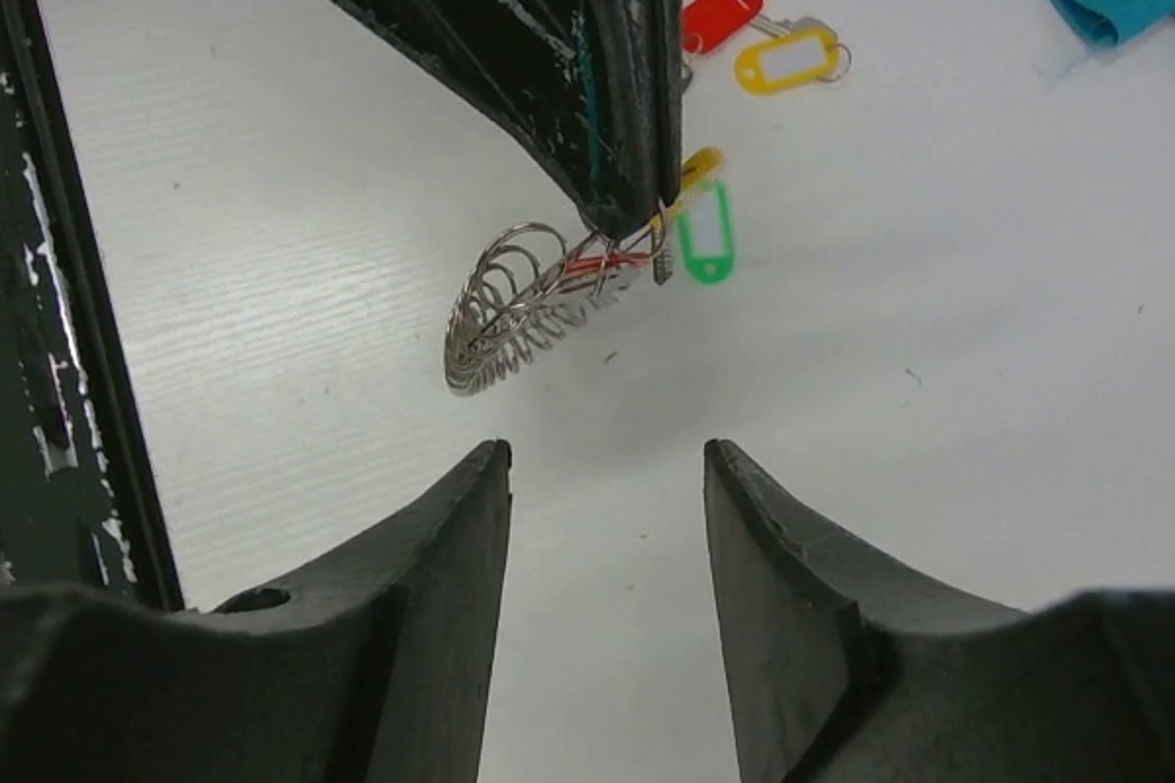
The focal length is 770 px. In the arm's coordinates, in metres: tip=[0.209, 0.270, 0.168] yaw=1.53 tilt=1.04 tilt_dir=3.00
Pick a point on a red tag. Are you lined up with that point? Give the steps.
Red tag: pixel (728, 6)
Going straight down, the gripper lands at: (548, 466)
Gap right in the image ≈ 0.077 m
Gap up in the image ≈ 0.201 m
Image right, in the arm's axes = (cos(yaw), sin(yaw)) = (cos(1.53), sin(1.53)) = (0.041, 0.999)
Image up, in the arm's axes = (-sin(yaw), cos(yaw)) = (-0.999, 0.041)
Move = gap right · image right + gap up · image up = 0.077 · (0.041, 0.999) + 0.201 · (-0.999, 0.041) = (-0.198, 0.085) m
Target = tip + move = (0.209, 0.270) + (-0.198, 0.085) = (0.011, 0.355) m
Distance to move = √((-0.198)² + 0.085²) = 0.215 m
Lined up (within 0.02 m)? 0.215 ≥ 0.02, so no
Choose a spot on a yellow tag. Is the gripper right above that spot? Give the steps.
Yellow tag: pixel (785, 61)
Going straight down, the gripper lands at: (548, 466)
Gap right in the image ≈ 0.104 m
Gap up in the image ≈ 0.178 m
Image right, in the arm's axes = (cos(yaw), sin(yaw)) = (cos(1.53), sin(1.53)) = (0.041, 0.999)
Image up, in the arm's axes = (-sin(yaw), cos(yaw)) = (-0.999, 0.041)
Move = gap right · image right + gap up · image up = 0.104 · (0.041, 0.999) + 0.178 · (-0.999, 0.041) = (-0.174, 0.111) m
Target = tip + move = (0.209, 0.270) + (-0.174, 0.111) = (0.035, 0.381) m
Distance to move = √((-0.174)² + 0.111²) = 0.206 m
Lined up (within 0.02 m)? 0.206 ≥ 0.02, so no
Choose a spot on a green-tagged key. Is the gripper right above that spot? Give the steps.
Green-tagged key: pixel (707, 246)
Going straight down, the gripper lands at: (548, 466)
Gap right in the image ≈ 0.066 m
Gap up in the image ≈ 0.093 m
Image right, in the arm's axes = (cos(yaw), sin(yaw)) = (cos(1.53), sin(1.53)) = (0.041, 0.999)
Image up, in the arm's axes = (-sin(yaw), cos(yaw)) = (-0.999, 0.041)
Move = gap right · image right + gap up · image up = 0.066 · (0.041, 0.999) + 0.093 · (-0.999, 0.041) = (-0.090, 0.070) m
Target = tip + move = (0.209, 0.270) + (-0.090, 0.070) = (0.119, 0.340) m
Distance to move = √((-0.090)² + 0.070²) = 0.114 m
Lined up (within 0.02 m)? 0.114 ≥ 0.02, so no
